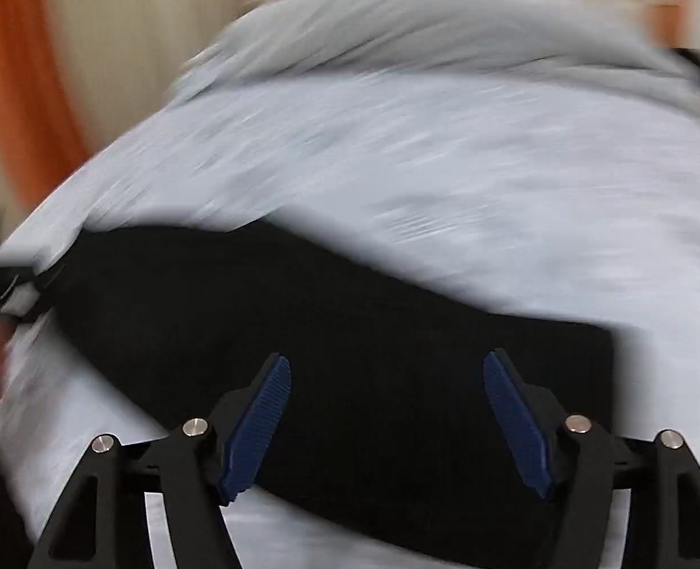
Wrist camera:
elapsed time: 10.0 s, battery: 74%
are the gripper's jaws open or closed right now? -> open
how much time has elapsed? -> 10.0 s
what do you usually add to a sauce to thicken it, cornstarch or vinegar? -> cornstarch
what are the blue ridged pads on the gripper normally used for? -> gripping things without slipping
Tell me the distance between the surface at (x=491, y=182) and the spot at pixel (x=364, y=349). -> About 241 mm.
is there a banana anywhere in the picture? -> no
Which of the surface at (x=443, y=167) and the spot at pixel (x=364, y=349) is at the greater distance from the camera? -> The surface at (x=443, y=167).
